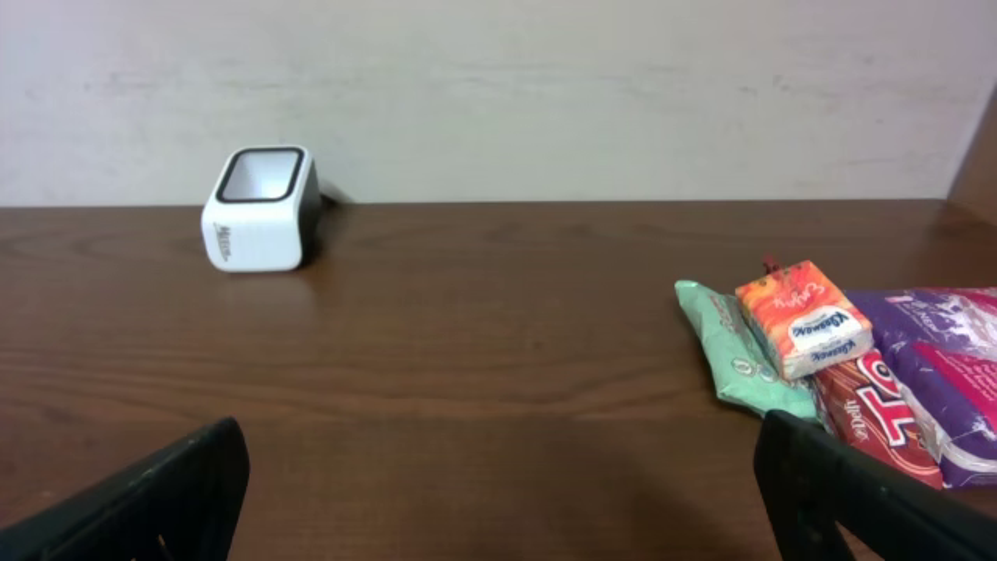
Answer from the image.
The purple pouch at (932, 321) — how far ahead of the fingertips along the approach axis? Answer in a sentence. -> Looking down the gripper's axis, the fingertips are behind the purple pouch at (932, 321) by 0.205 m.
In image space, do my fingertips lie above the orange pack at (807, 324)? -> No.
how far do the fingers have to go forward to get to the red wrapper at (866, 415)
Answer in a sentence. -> The gripper's remaining advance to be level with the red wrapper at (866, 415) is 0.152 m.
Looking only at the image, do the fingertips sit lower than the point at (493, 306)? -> Yes.
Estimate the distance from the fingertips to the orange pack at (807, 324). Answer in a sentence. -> The Euclidean distance from the gripper fingertips to the orange pack at (807, 324) is 0.289 m.
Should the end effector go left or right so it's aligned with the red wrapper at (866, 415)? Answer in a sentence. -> In this image, the red wrapper at (866, 415) sits on the gripper's right.
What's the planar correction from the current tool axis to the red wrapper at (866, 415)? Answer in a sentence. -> To center the red wrapper at (866, 415) on the tool axis, the gripper moves 0.207 m to the right and 0.114 m down.
